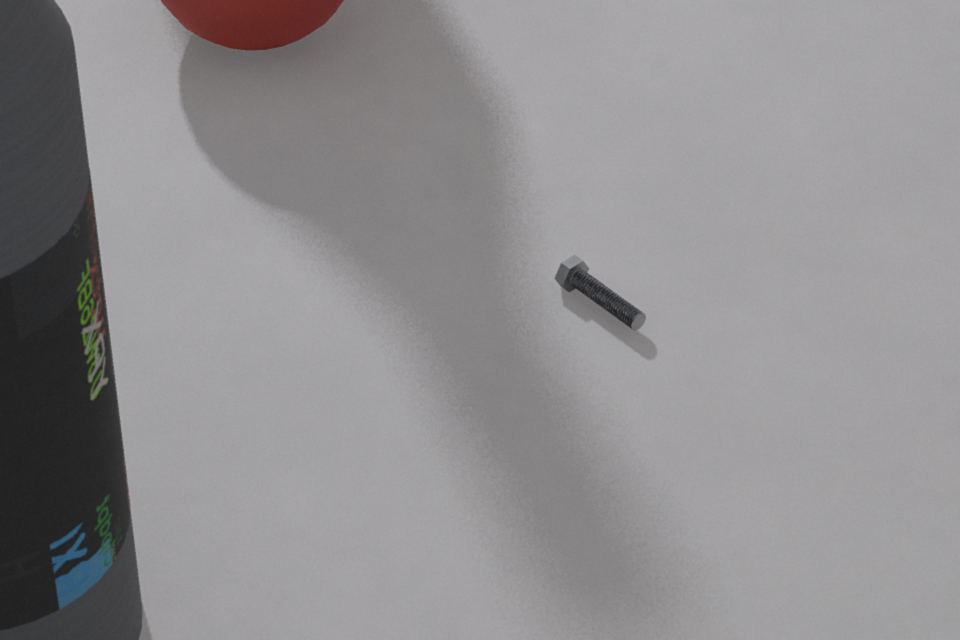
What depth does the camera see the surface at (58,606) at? 69.7 centimeters.
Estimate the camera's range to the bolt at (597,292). 83.1 centimeters.
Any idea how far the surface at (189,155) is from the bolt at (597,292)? 14.4 centimeters.
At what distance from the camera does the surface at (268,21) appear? 89.6 centimeters.
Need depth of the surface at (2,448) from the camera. 65.4 centimeters.
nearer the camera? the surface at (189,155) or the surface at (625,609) The surface at (625,609).
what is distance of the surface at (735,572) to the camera 76.0 centimeters.
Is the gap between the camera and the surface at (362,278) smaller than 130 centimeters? Yep.
